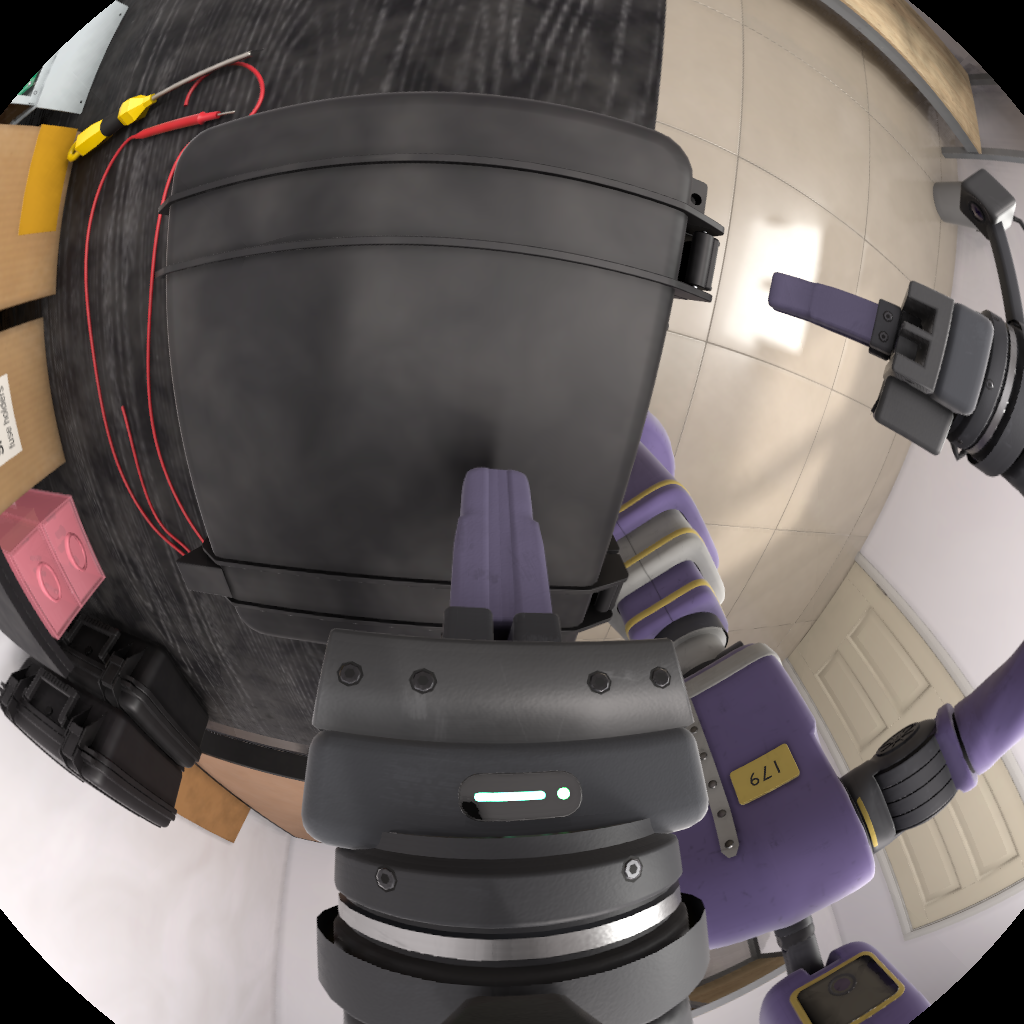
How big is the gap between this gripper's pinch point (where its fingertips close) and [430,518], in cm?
4.5

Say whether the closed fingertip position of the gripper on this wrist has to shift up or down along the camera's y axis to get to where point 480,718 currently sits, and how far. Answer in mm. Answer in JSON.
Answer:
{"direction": "down", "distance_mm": 42}

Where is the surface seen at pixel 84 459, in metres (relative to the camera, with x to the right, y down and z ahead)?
(-0.450, -0.055, 0.229)

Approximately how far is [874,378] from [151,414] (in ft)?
6.365

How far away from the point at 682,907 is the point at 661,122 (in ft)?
4.153

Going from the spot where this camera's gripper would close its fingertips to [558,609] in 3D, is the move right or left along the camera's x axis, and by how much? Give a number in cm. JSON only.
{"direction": "right", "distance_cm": 3.0}

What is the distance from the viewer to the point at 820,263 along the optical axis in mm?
785

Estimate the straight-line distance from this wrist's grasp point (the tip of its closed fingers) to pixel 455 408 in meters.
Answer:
0.035

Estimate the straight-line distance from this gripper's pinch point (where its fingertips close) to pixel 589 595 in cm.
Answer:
9.7

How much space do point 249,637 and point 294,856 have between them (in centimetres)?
177.4

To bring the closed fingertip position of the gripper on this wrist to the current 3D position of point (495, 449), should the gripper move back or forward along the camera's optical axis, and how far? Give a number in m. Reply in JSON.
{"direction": "forward", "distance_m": 0.019}

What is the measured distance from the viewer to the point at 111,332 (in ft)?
0.584

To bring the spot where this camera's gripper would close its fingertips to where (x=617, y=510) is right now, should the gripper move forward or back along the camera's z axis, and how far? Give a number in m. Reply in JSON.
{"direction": "forward", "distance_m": 0.041}

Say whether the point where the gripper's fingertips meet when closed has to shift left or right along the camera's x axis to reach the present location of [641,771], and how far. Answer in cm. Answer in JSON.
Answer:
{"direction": "right", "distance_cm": 2.8}

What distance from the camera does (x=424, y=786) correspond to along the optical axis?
0.048m

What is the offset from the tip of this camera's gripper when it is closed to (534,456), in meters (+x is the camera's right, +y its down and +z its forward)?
(0.015, -0.014, 0.022)

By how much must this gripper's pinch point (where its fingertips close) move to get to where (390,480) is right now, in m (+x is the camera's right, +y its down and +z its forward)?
(-0.043, -0.005, 0.022)

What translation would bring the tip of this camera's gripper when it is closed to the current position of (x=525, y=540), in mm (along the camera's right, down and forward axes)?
(9, 16, -28)

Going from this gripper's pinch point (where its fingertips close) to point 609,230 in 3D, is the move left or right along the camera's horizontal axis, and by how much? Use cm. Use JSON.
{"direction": "right", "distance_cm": 3.9}

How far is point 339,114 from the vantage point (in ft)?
0.242
